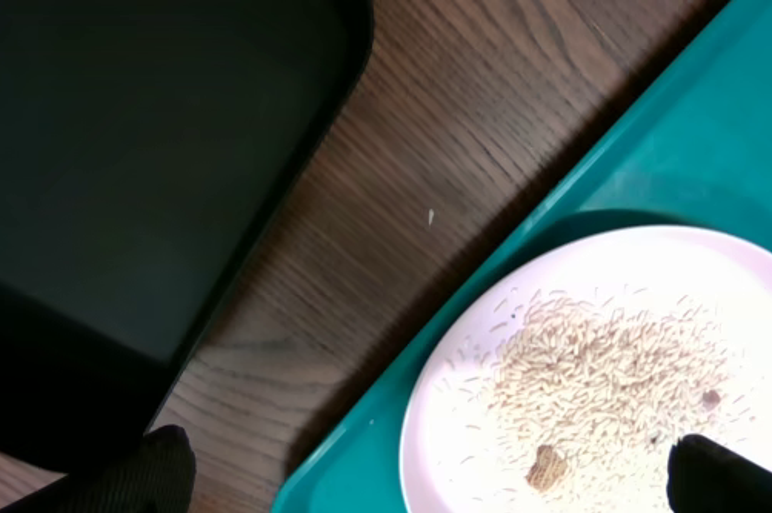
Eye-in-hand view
What distance along the pointing axis separates the jaws from the bowl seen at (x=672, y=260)?
around 4 inches
how far is the bowl off the gripper centerline, left or right?
4 inches to the right
